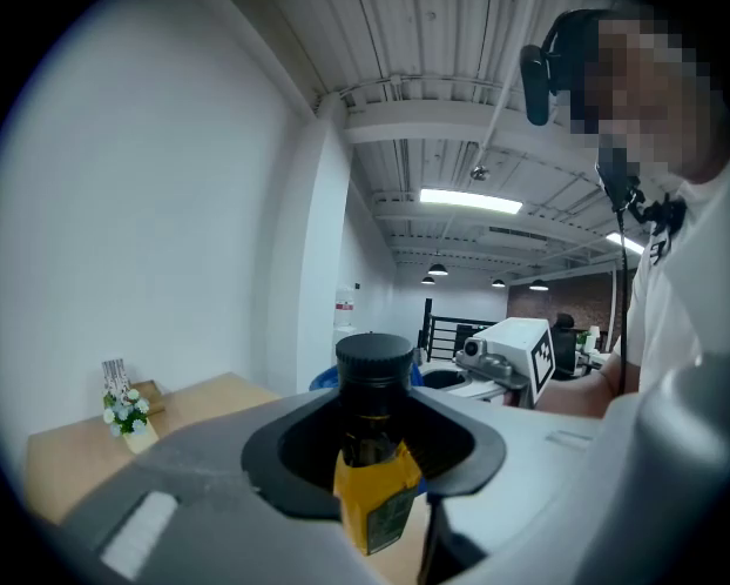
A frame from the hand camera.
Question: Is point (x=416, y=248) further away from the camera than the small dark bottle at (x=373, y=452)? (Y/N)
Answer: Y

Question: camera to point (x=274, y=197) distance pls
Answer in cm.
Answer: 100.9 centimetres

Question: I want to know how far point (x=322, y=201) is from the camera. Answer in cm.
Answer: 115.2 centimetres

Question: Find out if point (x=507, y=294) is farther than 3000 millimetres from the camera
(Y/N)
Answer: Y

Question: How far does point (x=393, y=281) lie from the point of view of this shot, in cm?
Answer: 510.5 centimetres

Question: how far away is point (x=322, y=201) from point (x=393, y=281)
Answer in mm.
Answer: 4125 millimetres

